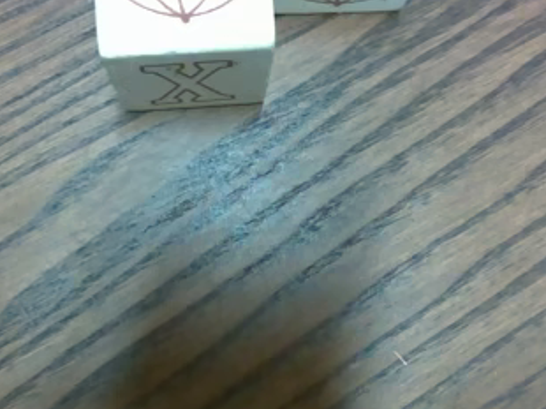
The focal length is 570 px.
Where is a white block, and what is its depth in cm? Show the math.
Position in the image: (182, 13)
Edges: (97, 37), (273, 37)
Size in pixels = 273 - 97 = 176 px
Actual size ≈ 2.9 cm
Distance from the camera = focal length × actual size / size in pixels = 570 × 2.9 / 176 = 9.4 cm
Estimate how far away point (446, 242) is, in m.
0.124
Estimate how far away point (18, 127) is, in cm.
12.2
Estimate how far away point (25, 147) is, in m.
0.122
